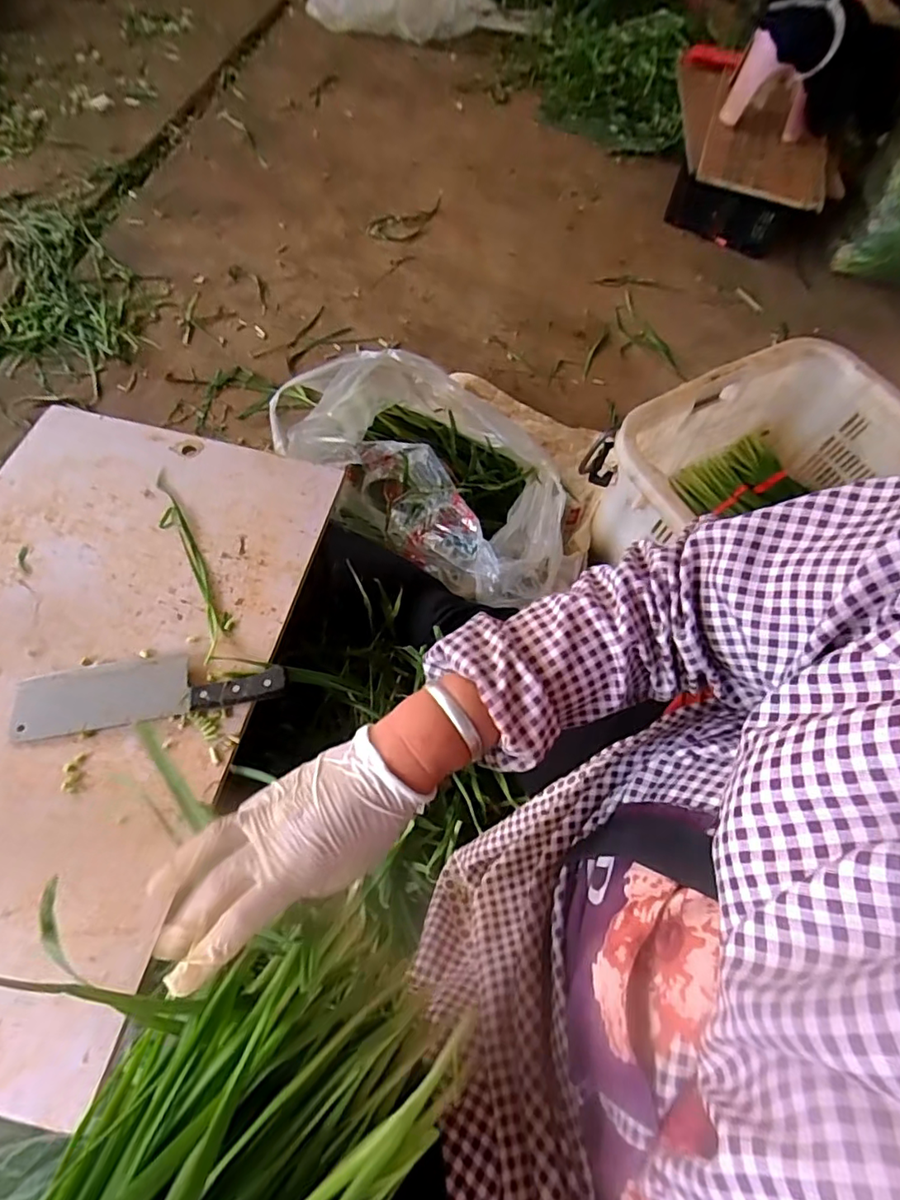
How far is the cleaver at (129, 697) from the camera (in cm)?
57.4
